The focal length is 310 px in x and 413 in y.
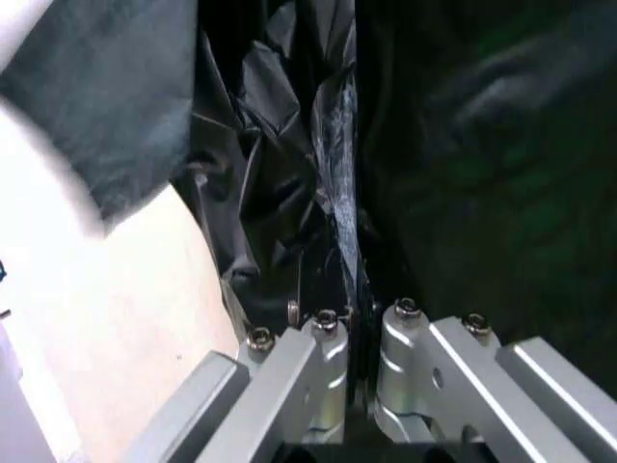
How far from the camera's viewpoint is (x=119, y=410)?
0.422 metres

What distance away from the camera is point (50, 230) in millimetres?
364

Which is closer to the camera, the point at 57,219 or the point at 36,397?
the point at 57,219

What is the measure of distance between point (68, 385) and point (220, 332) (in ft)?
1.031

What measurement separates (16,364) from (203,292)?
1010 mm

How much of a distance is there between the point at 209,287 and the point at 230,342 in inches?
1.85

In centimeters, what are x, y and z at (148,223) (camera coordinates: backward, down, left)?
(-30.3, -0.7, 15.3)

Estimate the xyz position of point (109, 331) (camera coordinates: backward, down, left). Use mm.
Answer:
(-379, 90, 241)

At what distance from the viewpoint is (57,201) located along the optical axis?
0.344 metres

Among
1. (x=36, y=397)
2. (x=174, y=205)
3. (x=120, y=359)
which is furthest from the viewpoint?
(x=36, y=397)

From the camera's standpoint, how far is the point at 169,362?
0.353 m

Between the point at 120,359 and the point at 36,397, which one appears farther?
the point at 36,397

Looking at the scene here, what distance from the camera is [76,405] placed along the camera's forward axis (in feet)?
1.510

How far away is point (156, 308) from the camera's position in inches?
13.18

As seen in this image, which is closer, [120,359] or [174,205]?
[174,205]

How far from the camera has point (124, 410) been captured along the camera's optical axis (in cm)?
41.6

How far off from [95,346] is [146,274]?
14.9cm

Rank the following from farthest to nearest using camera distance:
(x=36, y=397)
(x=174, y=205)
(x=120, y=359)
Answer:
(x=36, y=397) > (x=120, y=359) > (x=174, y=205)

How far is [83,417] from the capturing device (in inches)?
18.21

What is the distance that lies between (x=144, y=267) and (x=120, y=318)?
0.259ft

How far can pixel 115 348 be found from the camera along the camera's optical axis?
385 millimetres

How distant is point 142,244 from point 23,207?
0.606ft

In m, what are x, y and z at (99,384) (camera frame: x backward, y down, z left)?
(-0.422, 0.155, 0.282)
